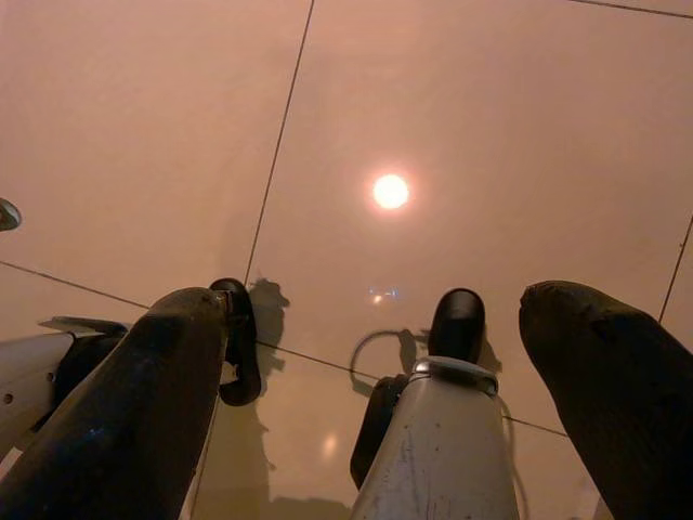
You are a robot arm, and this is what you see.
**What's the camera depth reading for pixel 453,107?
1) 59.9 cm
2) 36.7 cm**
1

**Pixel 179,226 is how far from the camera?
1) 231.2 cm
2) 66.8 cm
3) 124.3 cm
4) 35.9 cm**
2

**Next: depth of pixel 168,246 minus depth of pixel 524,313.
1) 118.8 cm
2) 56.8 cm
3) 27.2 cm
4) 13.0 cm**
2

